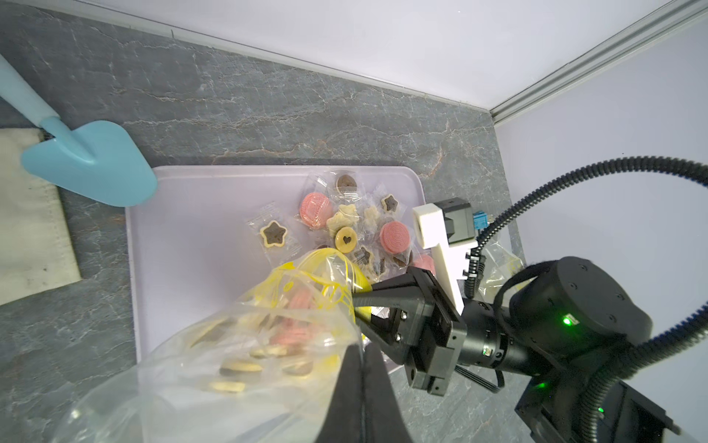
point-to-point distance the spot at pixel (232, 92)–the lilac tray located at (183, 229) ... 168mm
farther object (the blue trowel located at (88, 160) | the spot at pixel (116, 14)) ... the spot at pixel (116, 14)
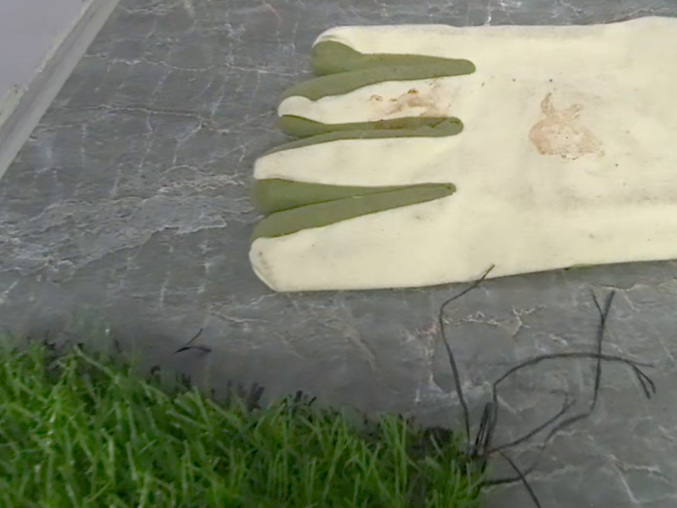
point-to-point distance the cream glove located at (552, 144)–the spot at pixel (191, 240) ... 158mm
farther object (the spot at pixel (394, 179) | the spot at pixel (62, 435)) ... the spot at pixel (394, 179)
